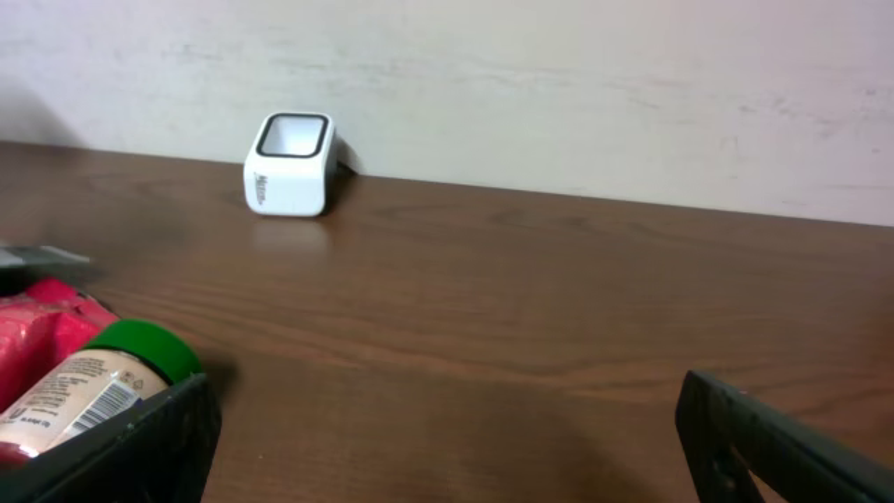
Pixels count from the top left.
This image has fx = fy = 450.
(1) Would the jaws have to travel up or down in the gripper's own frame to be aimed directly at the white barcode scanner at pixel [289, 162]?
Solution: down
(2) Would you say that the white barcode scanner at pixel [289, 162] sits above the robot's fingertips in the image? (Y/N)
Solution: Y
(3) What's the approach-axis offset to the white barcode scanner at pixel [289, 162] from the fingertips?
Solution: 40.5 cm
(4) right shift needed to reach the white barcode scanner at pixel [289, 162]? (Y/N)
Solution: N
